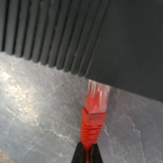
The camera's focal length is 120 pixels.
Input: Find the depth of the grey stone-patterned tabletop near (4, 97). I need it in cm. Just the number.
Output: 8.1
Input: In this picture, how far from the camera is the spot at (76, 98)? I need it in cm. Just the number.
Output: 8.3
Input: What's the camera depth reading for the spot at (142, 104)? I need it in cm. Just the number.
Output: 8.7
Input: Estimate the extra distance from the camera to the spot at (126, 162) compared with the spot at (146, 103). I need it in cm. Just the number.
Output: 2.1
